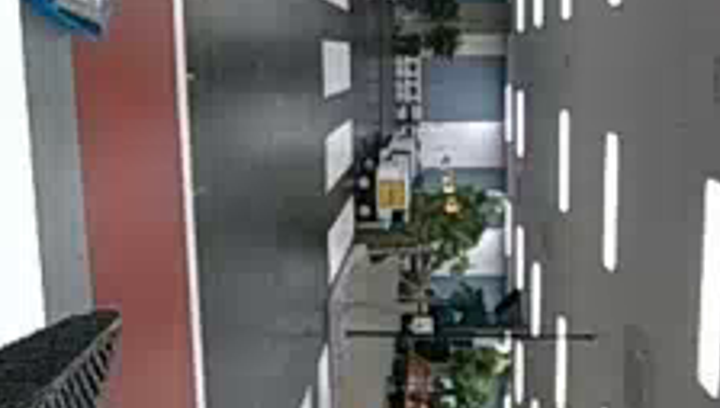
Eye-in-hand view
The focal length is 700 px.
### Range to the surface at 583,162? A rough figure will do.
The depth is 770 cm.

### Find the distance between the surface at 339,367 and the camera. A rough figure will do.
737 cm.

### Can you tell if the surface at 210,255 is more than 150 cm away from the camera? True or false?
True

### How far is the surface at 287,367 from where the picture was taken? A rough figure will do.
I'd say 530 cm.

